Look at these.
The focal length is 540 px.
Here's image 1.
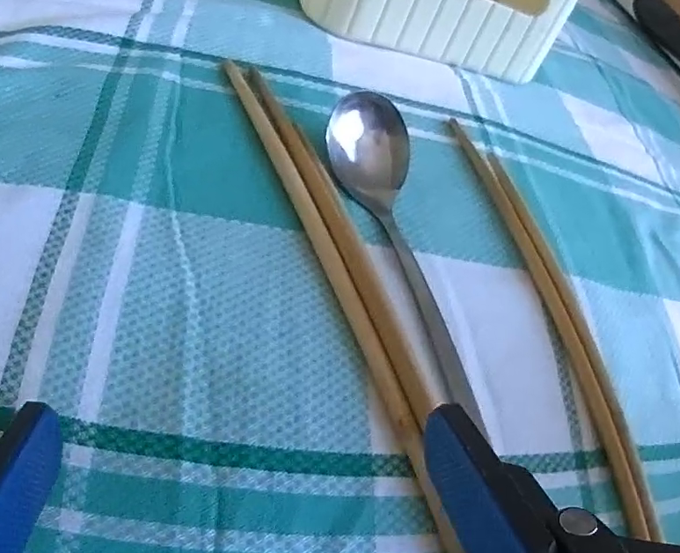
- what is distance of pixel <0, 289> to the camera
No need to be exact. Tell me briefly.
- Around 13 cm.
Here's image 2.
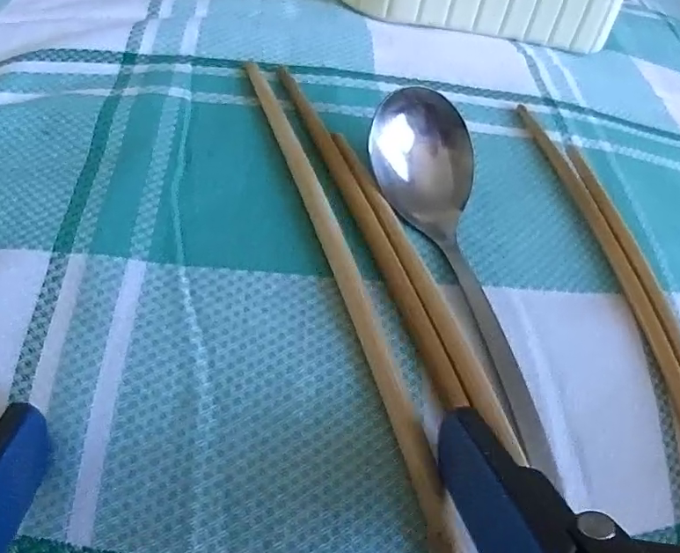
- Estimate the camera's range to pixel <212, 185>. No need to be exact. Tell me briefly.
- Roughly 16 cm from the viewpoint.
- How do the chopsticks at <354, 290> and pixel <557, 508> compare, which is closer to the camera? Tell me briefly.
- Pixel <557, 508> is in front.
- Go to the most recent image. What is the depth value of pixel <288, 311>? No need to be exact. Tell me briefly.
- 14 cm or so.
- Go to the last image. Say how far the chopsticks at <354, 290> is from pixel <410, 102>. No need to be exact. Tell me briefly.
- roughly 6 cm
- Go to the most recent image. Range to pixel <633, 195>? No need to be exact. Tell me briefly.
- Its depth is about 19 cm.
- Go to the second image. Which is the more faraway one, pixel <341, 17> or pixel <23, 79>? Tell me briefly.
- It would be pixel <341, 17>.
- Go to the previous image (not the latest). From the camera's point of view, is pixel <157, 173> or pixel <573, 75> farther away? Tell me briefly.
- Pixel <573, 75> sits farther back.
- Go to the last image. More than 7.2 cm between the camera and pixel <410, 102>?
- yes
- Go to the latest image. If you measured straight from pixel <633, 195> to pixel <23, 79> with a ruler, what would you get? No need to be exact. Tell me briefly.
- Roughly 24 cm in a straight line.
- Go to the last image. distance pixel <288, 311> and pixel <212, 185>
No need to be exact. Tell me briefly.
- 5 cm
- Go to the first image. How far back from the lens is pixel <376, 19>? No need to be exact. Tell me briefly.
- Approximately 27 cm.
